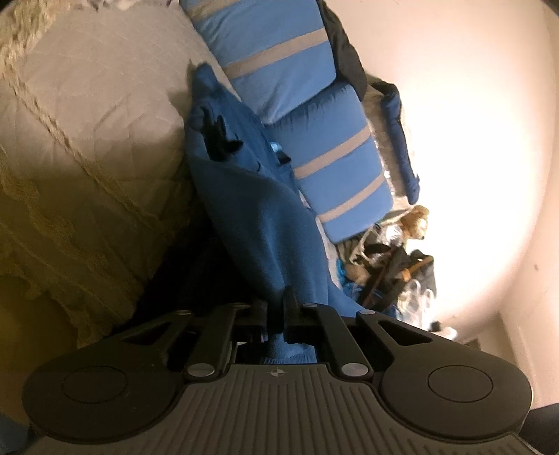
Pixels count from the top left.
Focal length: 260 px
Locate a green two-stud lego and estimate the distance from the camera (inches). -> green two-stud lego not found
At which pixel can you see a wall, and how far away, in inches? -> 471,104, 34.8 inches
